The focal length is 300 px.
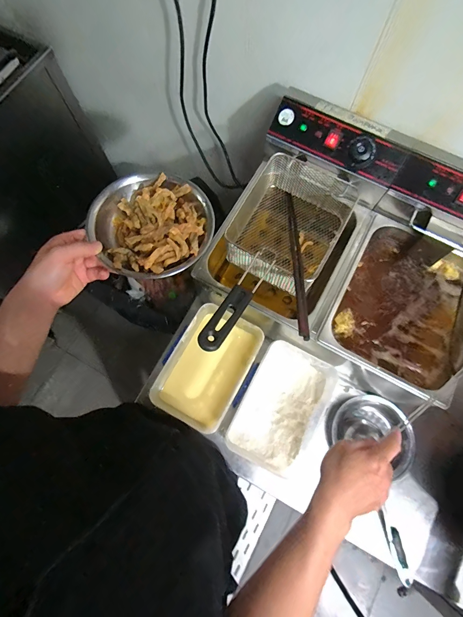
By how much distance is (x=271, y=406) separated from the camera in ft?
2.242

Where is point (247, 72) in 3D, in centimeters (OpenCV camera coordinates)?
(3.6, -54.4, 70.1)

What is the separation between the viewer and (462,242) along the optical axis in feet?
1.947

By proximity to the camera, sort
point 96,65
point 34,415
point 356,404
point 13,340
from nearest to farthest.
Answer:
1. point 34,415
2. point 13,340
3. point 356,404
4. point 96,65

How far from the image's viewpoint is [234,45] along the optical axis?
63.9 centimetres

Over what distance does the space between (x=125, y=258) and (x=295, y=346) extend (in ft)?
1.391

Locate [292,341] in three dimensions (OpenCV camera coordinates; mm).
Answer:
(140, 77, 703)

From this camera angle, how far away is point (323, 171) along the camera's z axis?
1.879 ft

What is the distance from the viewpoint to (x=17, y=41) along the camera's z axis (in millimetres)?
762

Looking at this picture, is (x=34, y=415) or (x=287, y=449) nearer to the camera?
(x=34, y=415)

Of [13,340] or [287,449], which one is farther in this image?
[287,449]

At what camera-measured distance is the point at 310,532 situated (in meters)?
0.357

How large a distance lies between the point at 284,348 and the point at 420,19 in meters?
0.606

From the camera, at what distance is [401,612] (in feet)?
3.299

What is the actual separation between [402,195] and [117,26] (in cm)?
119.8

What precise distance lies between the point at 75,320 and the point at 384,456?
1365 millimetres

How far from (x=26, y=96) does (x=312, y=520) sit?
113.0cm

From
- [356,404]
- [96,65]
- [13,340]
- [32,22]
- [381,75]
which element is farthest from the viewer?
[96,65]

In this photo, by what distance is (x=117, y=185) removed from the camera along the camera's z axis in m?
0.450

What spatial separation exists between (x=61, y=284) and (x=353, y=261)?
52.3 centimetres

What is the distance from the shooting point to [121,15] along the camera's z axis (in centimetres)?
105.6

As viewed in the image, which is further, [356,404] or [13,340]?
[356,404]

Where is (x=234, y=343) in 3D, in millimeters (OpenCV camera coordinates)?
(8, 81, 704)
